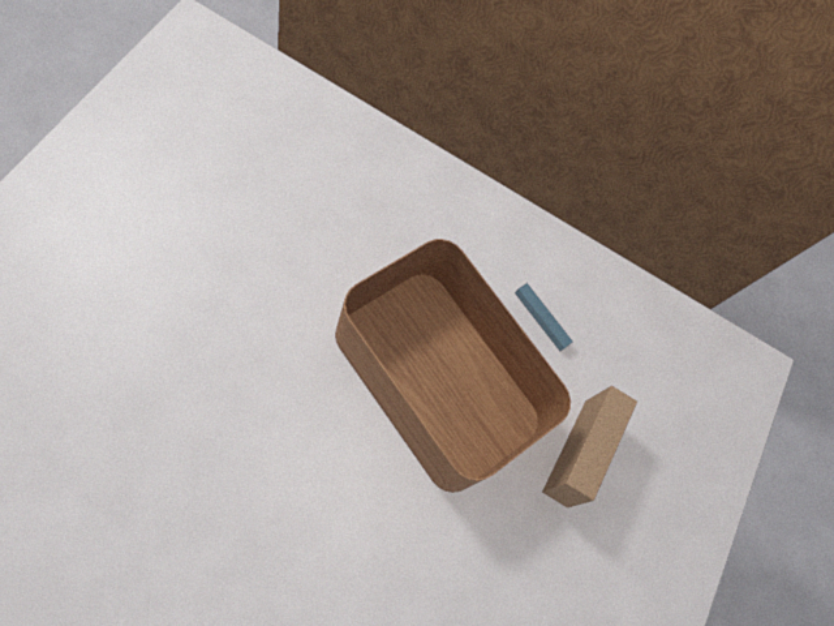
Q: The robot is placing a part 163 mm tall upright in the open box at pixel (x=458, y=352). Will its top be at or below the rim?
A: no
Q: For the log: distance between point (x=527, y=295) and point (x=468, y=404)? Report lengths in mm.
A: 151 mm
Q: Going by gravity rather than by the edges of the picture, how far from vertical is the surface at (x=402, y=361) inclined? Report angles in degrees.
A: 90°
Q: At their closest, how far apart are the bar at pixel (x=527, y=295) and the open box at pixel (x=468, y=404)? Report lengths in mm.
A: 69 mm
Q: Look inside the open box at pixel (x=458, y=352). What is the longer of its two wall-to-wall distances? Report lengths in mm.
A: 229 mm
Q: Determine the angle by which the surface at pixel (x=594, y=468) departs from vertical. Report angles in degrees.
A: 90°
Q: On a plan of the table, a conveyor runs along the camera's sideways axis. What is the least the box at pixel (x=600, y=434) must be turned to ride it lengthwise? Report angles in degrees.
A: 60°
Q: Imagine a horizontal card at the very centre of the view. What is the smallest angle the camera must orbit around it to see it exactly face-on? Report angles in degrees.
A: 24°
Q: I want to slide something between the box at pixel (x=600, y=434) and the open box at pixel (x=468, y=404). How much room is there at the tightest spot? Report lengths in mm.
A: 34 mm
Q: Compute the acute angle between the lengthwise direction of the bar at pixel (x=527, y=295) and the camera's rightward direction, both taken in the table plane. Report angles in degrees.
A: 53°
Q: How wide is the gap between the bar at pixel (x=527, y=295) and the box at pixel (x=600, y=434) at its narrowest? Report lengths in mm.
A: 63 mm
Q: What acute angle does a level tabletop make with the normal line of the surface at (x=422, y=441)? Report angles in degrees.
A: 0°
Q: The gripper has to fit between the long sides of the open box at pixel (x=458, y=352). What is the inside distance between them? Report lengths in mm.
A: 144 mm
